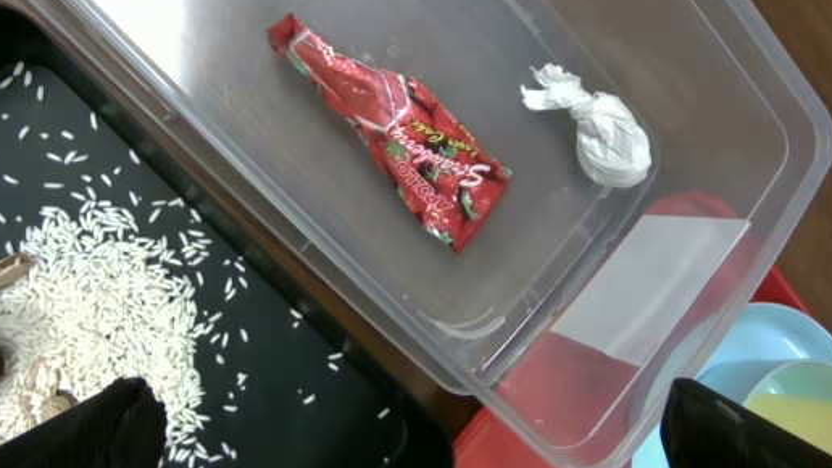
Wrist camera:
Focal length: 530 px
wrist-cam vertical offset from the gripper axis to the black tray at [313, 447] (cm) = down 13.3
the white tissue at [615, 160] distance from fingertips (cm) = 21.4
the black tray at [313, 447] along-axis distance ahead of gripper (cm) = 10.4
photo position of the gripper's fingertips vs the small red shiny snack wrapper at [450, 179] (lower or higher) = lower
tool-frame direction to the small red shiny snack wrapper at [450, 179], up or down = down
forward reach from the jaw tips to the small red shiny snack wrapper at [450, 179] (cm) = 17.2
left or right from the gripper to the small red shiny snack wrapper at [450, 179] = right
